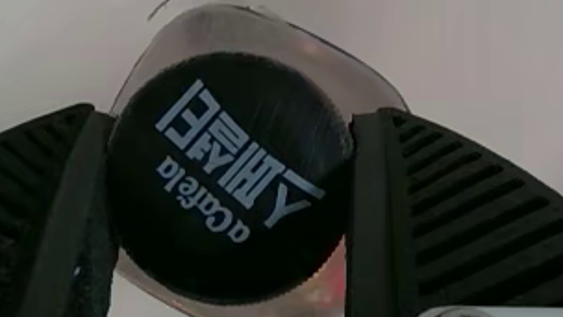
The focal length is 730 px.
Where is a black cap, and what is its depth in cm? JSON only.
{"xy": [230, 149], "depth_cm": 11.3}
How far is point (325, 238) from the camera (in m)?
0.113
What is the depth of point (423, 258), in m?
0.089
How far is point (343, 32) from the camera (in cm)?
31.2
